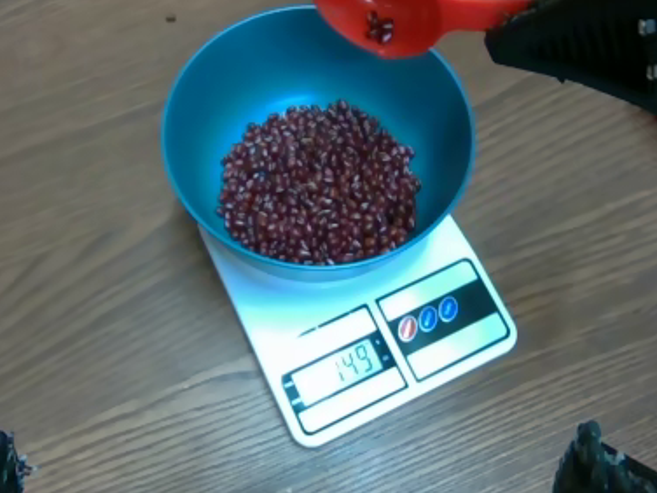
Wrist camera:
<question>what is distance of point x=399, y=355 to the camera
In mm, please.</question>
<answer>344</answer>
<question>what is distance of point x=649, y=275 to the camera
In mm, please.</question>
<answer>393</answer>
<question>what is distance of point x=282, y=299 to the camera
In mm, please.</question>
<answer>348</answer>
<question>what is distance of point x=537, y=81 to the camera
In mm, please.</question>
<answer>457</answer>
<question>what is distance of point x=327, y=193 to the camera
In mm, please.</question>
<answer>341</answer>
